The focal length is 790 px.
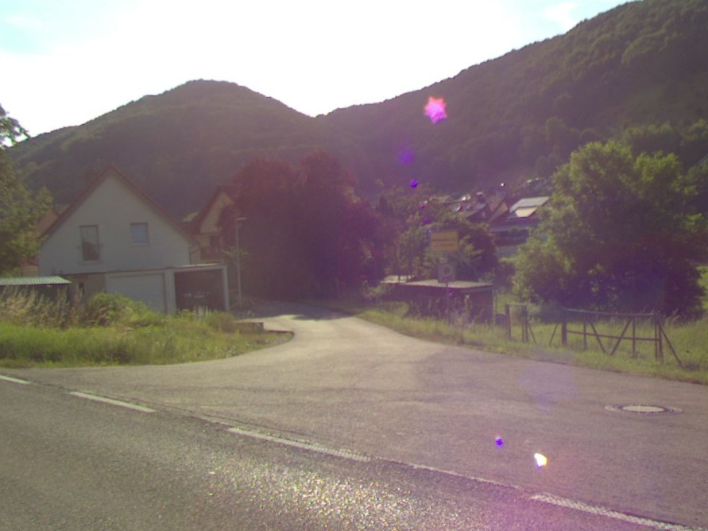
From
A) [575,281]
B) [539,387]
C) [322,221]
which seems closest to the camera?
[539,387]

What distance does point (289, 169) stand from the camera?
56813 millimetres

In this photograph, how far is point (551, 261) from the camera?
37336 mm

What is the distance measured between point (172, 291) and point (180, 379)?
29.5 m

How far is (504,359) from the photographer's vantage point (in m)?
14.9

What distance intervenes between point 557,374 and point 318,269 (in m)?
38.1

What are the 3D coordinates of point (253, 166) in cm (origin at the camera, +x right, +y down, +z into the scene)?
(-681, -673, 5608)

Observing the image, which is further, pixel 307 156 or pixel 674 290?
pixel 307 156

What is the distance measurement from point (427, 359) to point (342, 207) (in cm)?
3749

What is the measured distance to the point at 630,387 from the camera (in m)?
10.7

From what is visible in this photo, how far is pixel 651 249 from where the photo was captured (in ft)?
119

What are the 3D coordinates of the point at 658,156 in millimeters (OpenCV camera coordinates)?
(15737, -5449, 39541)

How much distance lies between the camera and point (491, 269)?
220ft

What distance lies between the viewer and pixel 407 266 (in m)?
58.1

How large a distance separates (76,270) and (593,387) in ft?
135

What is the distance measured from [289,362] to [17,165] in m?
25.4

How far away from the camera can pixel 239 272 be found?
6168 cm

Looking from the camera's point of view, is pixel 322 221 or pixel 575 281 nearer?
pixel 575 281

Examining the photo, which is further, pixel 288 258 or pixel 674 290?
pixel 288 258

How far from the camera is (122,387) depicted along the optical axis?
1003cm

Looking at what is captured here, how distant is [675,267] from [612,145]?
6.86 meters

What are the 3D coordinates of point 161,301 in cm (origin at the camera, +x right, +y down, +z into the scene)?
(-916, 169, 3939)

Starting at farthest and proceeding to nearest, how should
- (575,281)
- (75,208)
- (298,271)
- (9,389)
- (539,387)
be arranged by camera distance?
1. (298,271)
2. (75,208)
3. (575,281)
4. (539,387)
5. (9,389)
